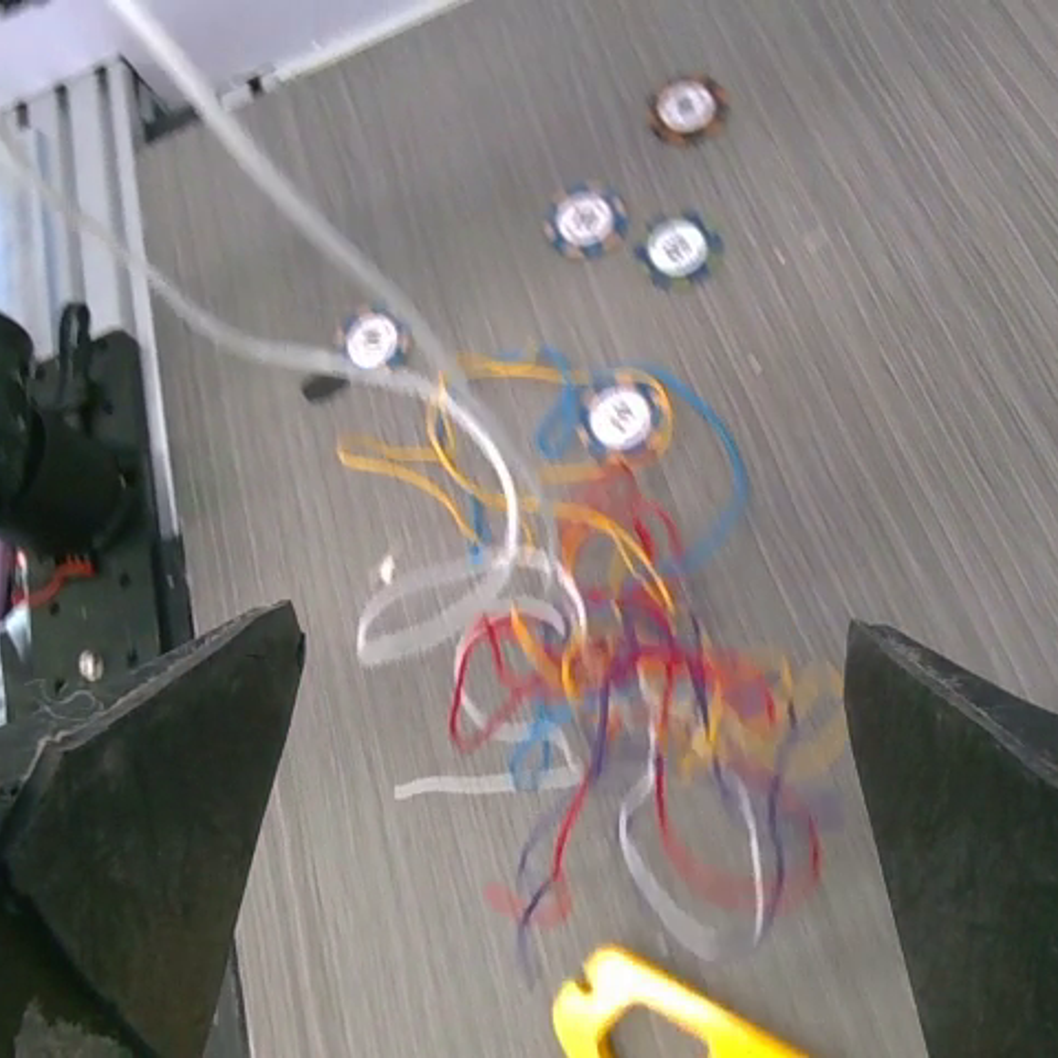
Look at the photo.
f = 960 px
distance from camera to the blue-rimmed chip at <589, 221>: 47 centimeters
the blue-rimmed chip at <589, 221> width across: 4 centimeters
